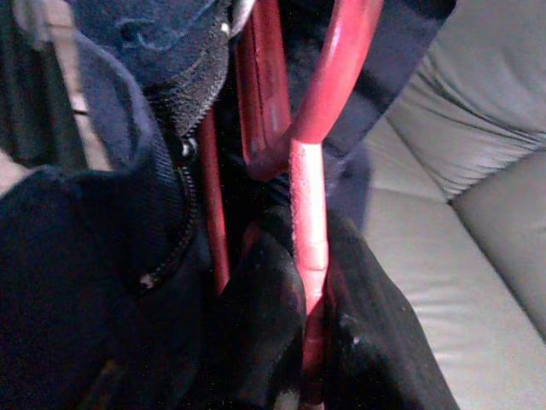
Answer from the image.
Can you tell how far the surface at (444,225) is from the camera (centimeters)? 71.5 cm
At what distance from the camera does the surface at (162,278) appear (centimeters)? 8.4 cm
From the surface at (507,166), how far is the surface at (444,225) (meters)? 0.207 m
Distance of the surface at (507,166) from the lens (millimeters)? 756 mm
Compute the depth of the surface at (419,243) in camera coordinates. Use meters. 0.641 m
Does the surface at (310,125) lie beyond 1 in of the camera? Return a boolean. true
